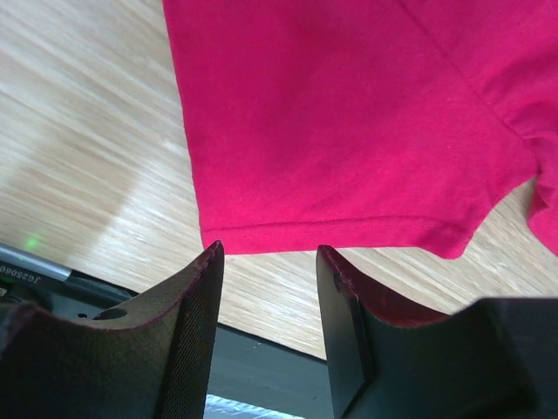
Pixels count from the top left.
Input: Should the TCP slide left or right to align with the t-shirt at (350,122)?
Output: right
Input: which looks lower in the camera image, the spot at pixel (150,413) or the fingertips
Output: the spot at pixel (150,413)
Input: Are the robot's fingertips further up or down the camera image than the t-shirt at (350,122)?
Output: down
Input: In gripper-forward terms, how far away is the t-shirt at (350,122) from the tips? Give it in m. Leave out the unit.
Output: 0.054
